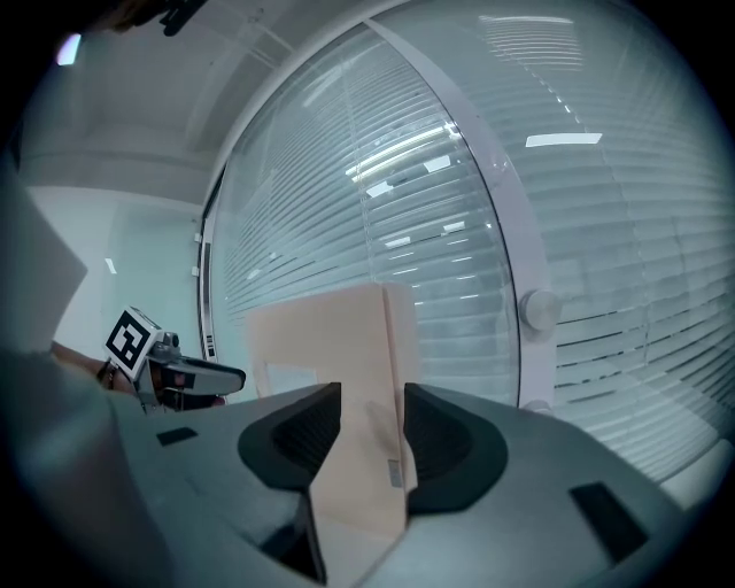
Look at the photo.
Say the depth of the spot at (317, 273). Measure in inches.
11.1 inches
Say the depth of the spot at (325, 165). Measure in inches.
11.1 inches
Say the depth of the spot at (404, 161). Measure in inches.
7.7 inches
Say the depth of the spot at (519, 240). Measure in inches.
4.5 inches
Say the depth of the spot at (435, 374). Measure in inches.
7.0 inches
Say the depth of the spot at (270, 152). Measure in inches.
17.3 inches
